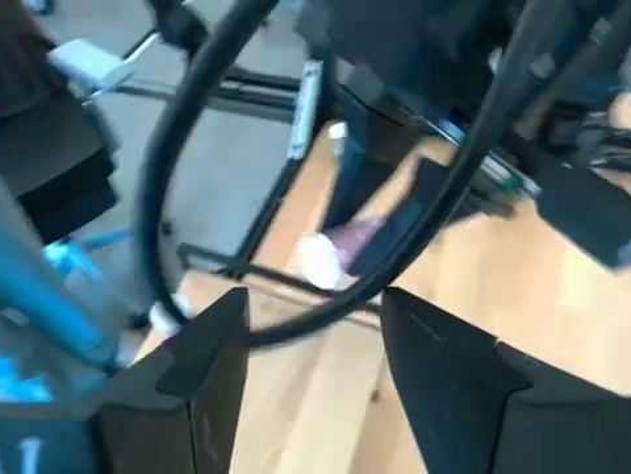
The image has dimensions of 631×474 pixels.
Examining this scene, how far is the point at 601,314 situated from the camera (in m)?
0.52

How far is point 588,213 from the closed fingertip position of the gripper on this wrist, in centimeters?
9.4

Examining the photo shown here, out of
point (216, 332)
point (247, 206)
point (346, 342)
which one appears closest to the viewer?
point (216, 332)

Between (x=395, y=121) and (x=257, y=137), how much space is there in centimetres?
182.9

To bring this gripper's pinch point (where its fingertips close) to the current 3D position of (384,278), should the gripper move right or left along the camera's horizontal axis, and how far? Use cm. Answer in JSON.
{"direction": "right", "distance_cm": 1.8}

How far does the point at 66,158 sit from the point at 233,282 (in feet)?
2.81

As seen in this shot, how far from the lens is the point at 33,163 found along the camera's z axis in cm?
99.8

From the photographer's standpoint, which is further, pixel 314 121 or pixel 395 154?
pixel 314 121

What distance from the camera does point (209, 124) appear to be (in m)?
2.04

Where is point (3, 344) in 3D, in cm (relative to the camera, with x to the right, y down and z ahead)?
(-72.8, 25.1, 91.6)

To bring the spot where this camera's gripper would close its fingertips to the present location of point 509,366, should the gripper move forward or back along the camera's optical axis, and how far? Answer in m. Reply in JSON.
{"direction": "back", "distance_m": 0.043}

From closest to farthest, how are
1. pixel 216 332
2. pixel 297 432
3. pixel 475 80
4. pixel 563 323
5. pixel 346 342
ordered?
pixel 216 332 → pixel 475 80 → pixel 297 432 → pixel 346 342 → pixel 563 323

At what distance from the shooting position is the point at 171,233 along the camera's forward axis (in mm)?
1653

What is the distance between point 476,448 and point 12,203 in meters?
1.06

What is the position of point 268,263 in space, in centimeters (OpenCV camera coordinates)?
(-6.6, 3.7, 58.1)

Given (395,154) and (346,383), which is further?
(346,383)

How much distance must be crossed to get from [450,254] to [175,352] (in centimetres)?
54.5

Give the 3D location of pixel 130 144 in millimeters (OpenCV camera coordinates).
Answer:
(-911, -457, 1994)

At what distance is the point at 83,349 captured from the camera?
3.920 feet

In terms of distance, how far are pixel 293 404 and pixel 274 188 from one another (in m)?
0.40

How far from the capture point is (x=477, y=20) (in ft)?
0.41

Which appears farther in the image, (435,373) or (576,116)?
(576,116)

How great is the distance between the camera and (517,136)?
16.9 centimetres

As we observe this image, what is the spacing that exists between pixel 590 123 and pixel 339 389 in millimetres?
576

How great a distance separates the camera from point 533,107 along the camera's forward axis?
17.2cm

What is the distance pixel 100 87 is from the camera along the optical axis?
0.96 m

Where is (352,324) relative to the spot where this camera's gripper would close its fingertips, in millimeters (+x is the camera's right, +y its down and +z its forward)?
(30, 58, 257)
